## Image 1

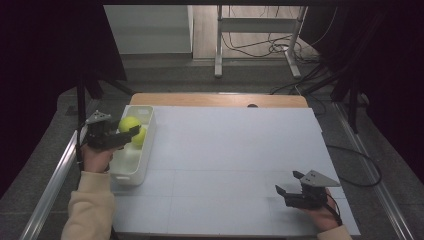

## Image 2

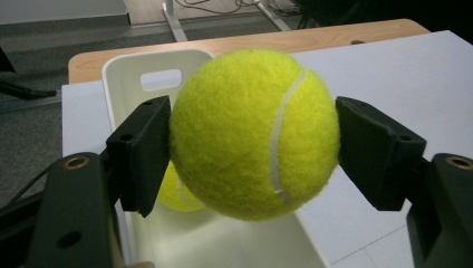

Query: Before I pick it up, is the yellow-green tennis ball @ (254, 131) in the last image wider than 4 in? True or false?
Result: false
